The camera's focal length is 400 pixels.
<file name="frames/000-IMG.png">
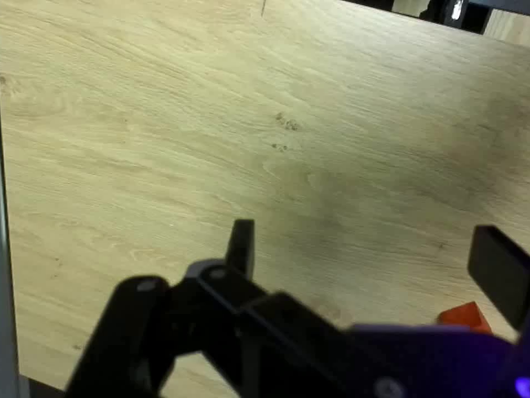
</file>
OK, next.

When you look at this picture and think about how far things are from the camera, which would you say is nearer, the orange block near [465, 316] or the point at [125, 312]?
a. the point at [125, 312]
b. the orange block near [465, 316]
a. the point at [125, 312]
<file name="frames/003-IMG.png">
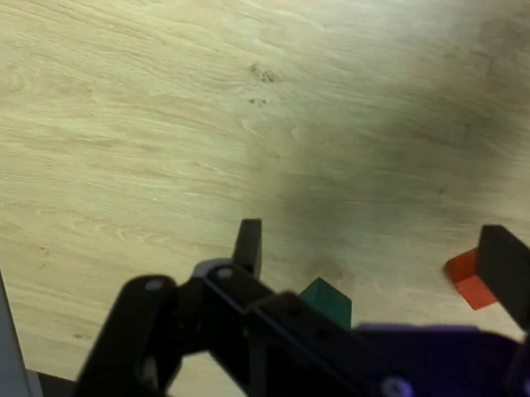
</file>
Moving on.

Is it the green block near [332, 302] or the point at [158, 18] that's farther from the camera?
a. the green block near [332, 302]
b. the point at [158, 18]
a. the green block near [332, 302]
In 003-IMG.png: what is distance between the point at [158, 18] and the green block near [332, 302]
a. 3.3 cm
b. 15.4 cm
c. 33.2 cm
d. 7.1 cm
c. 33.2 cm
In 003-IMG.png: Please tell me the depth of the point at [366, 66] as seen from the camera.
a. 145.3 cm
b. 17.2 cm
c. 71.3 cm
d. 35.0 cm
d. 35.0 cm
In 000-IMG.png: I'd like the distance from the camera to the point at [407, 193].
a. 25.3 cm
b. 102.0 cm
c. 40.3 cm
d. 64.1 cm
c. 40.3 cm
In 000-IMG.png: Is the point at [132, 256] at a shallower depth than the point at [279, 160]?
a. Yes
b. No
b. No
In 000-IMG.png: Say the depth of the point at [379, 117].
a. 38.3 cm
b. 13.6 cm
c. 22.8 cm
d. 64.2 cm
a. 38.3 cm
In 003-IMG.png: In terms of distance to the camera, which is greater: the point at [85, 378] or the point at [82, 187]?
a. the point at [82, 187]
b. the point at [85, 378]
a. the point at [82, 187]
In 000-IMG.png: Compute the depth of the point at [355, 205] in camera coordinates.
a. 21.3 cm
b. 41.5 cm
b. 41.5 cm
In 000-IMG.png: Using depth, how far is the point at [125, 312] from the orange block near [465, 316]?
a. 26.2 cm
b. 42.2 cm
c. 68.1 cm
b. 42.2 cm
